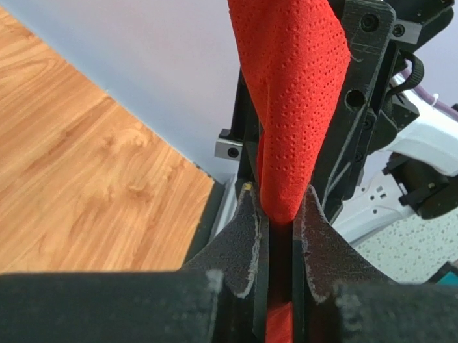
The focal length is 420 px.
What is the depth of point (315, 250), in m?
0.09
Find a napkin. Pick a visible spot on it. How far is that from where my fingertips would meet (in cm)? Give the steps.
Where the fingertips would meet: at (282, 195), depth ≈ 14.9 cm
Napkin: at (292, 78), depth ≈ 10.7 cm
Forward = object depth − fingertip depth = 10.7 − 14.9 = -4.2 cm
Right of the fingertips ≈ 0.3 cm
Down from the fingertips ≈ -3.5 cm
Straight-line distance = √(forward² + right² + down²) = √((-4.2)² + 0.3² + (-3.5)²) = 5.5 cm
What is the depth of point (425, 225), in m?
2.60
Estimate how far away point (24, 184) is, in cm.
54.6
